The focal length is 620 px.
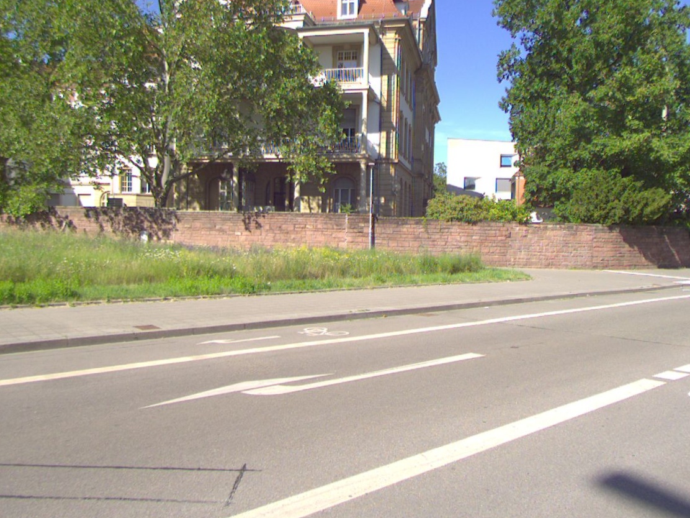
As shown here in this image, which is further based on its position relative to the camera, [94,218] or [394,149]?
[394,149]

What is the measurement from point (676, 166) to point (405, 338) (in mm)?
28944

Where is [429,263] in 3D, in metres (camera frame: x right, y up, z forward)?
(2.91, -0.14, 21.51)

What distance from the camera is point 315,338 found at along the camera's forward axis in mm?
9547

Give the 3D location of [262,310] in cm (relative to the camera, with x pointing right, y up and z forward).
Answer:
(-158, -95, 1163)

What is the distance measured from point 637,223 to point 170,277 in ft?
92.0

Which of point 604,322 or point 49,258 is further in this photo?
point 49,258

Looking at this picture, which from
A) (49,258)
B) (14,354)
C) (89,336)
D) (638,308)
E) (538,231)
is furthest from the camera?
(538,231)

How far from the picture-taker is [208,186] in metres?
45.3

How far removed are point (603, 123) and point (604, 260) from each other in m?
7.87

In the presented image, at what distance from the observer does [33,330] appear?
28.6 ft

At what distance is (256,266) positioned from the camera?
16.7m

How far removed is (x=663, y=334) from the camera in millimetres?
10657

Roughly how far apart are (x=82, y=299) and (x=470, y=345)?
7.24m

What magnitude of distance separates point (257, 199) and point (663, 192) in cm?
2551

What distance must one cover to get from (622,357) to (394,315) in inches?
198

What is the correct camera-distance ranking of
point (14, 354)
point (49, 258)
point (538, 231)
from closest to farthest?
point (14, 354)
point (49, 258)
point (538, 231)

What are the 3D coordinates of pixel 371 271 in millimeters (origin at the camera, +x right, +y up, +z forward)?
(827, -363, 19483)

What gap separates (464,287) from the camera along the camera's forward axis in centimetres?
1772

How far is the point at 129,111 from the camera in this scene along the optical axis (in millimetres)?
31438

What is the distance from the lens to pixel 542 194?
64.4 meters

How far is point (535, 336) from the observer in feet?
33.6
